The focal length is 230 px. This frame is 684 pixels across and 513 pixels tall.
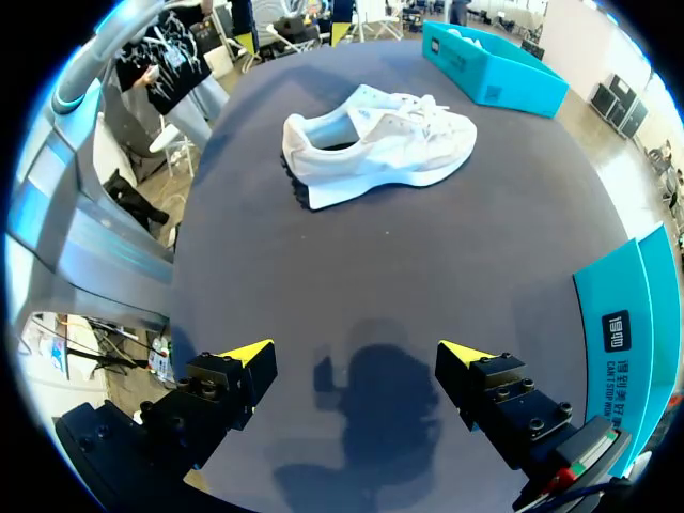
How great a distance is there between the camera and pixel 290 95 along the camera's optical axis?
0.43 meters

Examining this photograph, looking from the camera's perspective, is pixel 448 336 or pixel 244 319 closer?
pixel 448 336

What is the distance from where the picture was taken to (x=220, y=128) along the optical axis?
0.42 meters

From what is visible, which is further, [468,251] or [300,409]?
[468,251]

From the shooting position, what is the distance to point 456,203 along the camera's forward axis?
0.929 ft

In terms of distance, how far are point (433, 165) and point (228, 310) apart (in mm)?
335

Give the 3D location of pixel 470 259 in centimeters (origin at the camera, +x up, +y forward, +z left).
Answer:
(0.5, 25.6, -14.2)

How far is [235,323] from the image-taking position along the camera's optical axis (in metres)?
0.26

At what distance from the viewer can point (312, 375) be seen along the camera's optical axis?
229 mm

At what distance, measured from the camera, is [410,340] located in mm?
233

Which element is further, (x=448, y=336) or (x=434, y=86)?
(x=434, y=86)

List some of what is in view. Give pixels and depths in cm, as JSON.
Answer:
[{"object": "shoe", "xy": [374, 144], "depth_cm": 22.5}]

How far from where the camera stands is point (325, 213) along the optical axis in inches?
11.65

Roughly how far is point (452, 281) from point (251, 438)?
0.33m

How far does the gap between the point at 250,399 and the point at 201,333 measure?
0.840 ft

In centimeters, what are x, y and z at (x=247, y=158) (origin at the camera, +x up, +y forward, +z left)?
(19.7, 35.7, 20.8)

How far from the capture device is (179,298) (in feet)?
0.91

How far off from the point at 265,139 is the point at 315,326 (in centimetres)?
36.5
